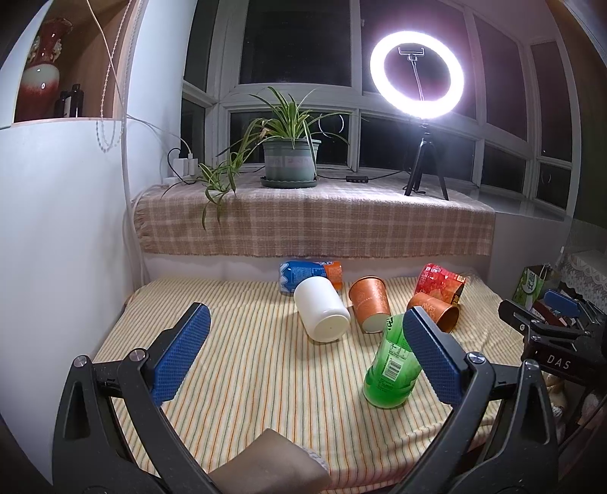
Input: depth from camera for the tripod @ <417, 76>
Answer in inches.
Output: Relative to the camera, the tripod @ <417, 76> sits at a depth of 17.9 in.
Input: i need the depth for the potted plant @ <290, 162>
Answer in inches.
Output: Looking through the camera, the potted plant @ <290, 162> is about 20.9 in away.
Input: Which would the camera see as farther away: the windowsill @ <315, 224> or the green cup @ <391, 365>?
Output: Between the windowsill @ <315, 224> and the green cup @ <391, 365>, the object deeper in the scene is the windowsill.
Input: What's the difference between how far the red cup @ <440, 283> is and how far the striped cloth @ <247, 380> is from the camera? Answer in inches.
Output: Compared with the striped cloth @ <247, 380>, the red cup @ <440, 283> is farther from the lens by 4.7 in.
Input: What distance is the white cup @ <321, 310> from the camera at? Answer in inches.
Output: In camera coordinates, the white cup @ <321, 310> has a depth of 13.2 in.
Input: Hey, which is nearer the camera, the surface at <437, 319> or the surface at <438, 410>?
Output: Depth-wise, of the surface at <437, 319> and the surface at <438, 410>, the nearer is the surface at <438, 410>.
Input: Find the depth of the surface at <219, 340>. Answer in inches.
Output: The surface at <219, 340> appears at a camera distance of 13.5 in.
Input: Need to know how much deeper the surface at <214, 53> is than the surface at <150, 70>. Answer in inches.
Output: The surface at <214, 53> sits deeper in the scene than the surface at <150, 70>, by 18.3 in.
